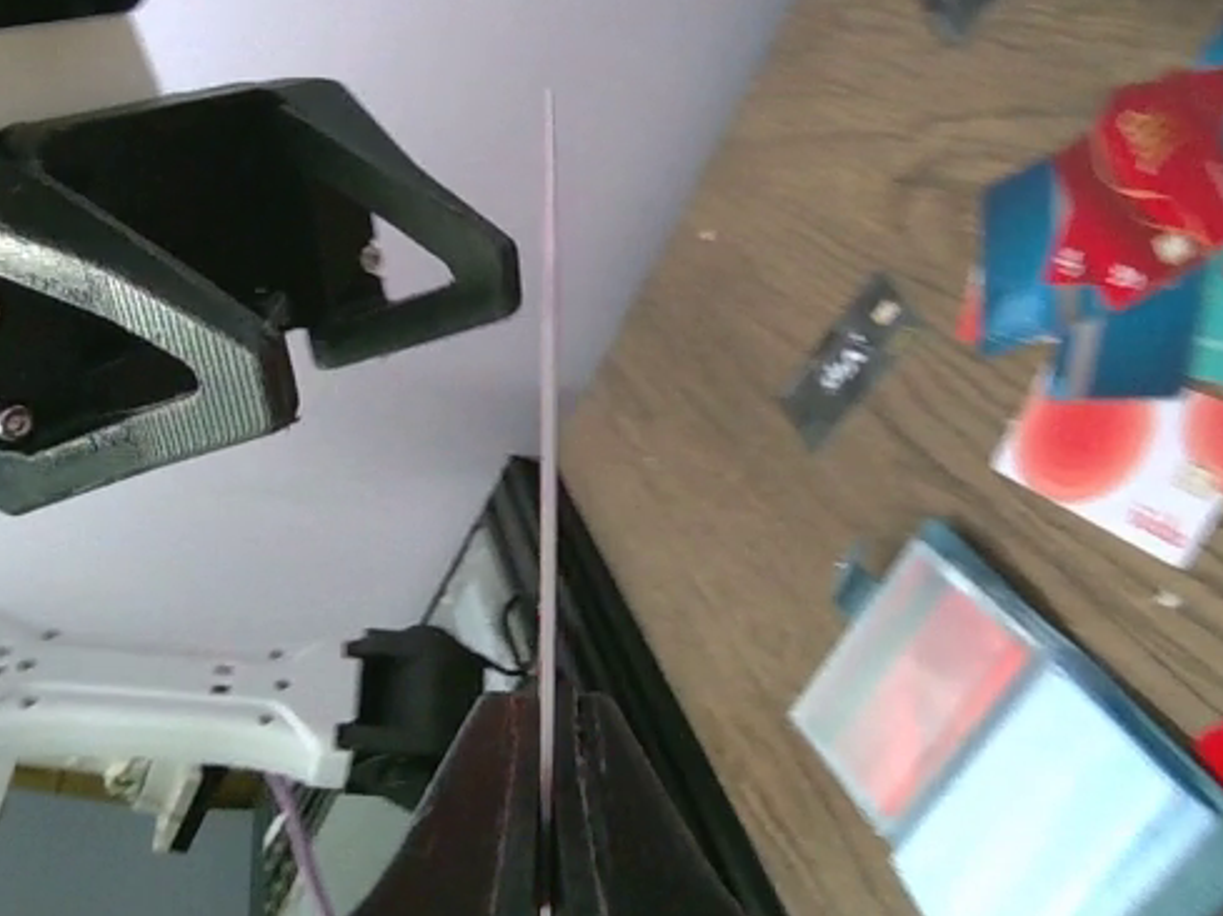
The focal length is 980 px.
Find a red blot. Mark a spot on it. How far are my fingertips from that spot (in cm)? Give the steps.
Where the fingertips would meet: pixel (546, 748), depth ≈ 9.5 cm
Red blot: pixel (1076, 446), depth ≈ 35.3 cm
Forward = object depth - fingertip depth = 35.3 - 9.5 = 25.8 cm
Right of the fingertips ≈ 19.8 cm
Down from the fingertips ≈ -1.6 cm
Total distance = √(forward² + right² + down²) = √(25.8² + 19.8² + (-1.6)²) = 32.6 cm
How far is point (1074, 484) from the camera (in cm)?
34.9
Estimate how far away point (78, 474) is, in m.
0.169
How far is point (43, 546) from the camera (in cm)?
77.6
